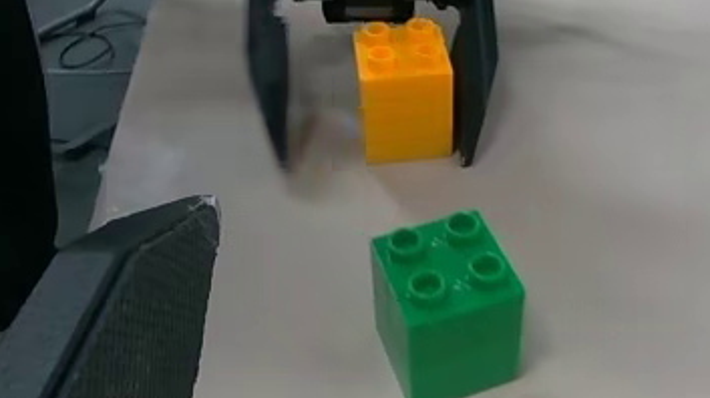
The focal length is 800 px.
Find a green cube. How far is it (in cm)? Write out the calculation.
Position in the image: (449, 306)
Edge pixels: (422, 223), (478, 393)
Apparent size = √((478 - 422)² + (393 - 223)²) = 179 px
Real size ≈ 4.5 cm
Depth = focal length · real size / apparent size = 800 · 4.5 / 179 = 20.1 cm
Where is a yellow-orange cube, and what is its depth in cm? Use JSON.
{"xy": [399, 89], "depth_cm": 25.6}
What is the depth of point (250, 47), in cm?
27.4
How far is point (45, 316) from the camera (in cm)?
6.6
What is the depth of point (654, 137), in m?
0.280
